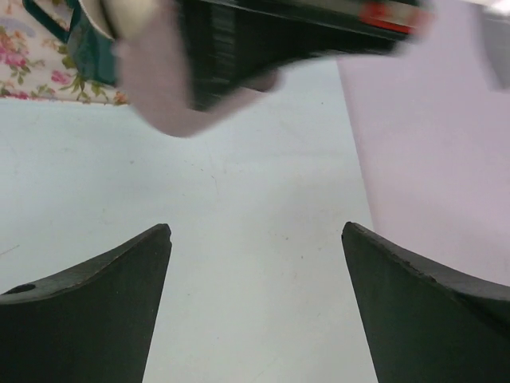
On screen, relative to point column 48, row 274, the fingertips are higher.
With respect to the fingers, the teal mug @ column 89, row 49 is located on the left.
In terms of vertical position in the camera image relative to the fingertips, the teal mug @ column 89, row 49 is further up.
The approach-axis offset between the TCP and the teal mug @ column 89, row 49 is 0.214 metres.
